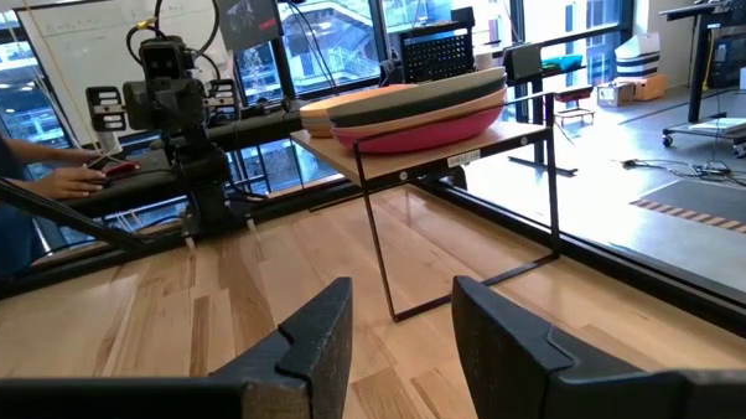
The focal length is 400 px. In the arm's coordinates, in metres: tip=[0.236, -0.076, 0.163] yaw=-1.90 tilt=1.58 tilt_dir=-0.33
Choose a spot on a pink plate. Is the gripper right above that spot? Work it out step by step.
Pink plate: at (440, 134)
Going straight down, the gripper lands: below the image
Gap right in the image ≈ 0.057 m
Gap up in the image ≈ 0.285 m
Image right, in the arm's axes = (cos(yaw), sin(yaw)) = (cos(-1.90), sin(-1.90)) = (-0.323, -0.946)
Image up, in the arm's axes = (-sin(yaw), cos(yaw)) = (0.946, -0.323)
Move = gap right * image right + gap up * image up = 0.057 * (-0.323, -0.946) + 0.285 * (0.946, -0.323) = (0.251, -0.146) m
Goal = tip + move = (0.236, -0.076) + (0.251, -0.146) = (0.487, -0.222) m
Distance to move = sqrt(0.251^2 + (-0.146)^2) = 0.290 m
Lined up (within 0.02 m)? 0.290 >= 0.02, so no
